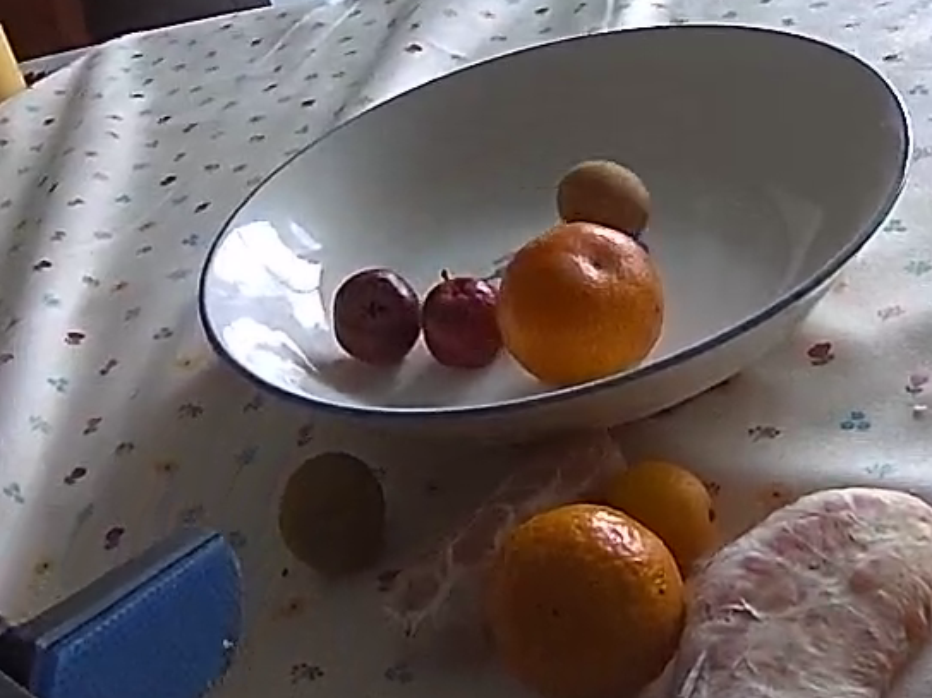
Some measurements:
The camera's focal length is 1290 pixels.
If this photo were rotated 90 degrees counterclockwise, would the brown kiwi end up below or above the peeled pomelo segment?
below
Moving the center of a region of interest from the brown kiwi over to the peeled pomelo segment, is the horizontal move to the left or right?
right
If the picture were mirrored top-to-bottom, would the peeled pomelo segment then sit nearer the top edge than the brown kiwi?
yes
